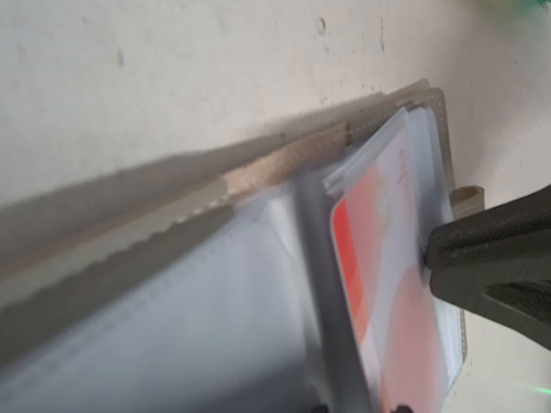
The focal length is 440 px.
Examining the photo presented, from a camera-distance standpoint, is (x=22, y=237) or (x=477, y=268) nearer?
(x=22, y=237)

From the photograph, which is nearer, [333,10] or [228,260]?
[228,260]

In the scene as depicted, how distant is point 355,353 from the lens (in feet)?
0.315

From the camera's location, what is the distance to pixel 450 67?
15.7cm

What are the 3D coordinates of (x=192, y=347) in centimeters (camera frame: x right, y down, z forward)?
(-1.2, 2.0, 7.2)

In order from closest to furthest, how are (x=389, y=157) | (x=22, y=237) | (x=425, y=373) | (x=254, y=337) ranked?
(x=22, y=237) < (x=254, y=337) < (x=389, y=157) < (x=425, y=373)

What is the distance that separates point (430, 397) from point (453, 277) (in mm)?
38

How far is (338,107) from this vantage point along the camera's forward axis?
4.04 inches

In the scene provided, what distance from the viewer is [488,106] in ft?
0.663

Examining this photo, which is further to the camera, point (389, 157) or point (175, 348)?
point (389, 157)

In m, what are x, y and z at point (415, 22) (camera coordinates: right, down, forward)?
(0.046, -0.056, 0.132)

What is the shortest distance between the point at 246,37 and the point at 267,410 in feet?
0.209

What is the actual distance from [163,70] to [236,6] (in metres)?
0.019

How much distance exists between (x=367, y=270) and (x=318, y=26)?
5.3 centimetres

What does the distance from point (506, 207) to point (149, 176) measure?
4.10 inches

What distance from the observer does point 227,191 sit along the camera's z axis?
77 mm

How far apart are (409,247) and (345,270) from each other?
38 mm

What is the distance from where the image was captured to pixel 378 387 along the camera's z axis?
0.103 m

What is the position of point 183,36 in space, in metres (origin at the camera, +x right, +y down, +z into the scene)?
(-0.013, -0.024, 0.069)

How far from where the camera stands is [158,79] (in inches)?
2.60

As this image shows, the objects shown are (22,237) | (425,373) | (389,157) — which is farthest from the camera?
(425,373)

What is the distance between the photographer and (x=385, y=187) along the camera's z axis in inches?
4.23

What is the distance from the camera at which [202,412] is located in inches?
2.91
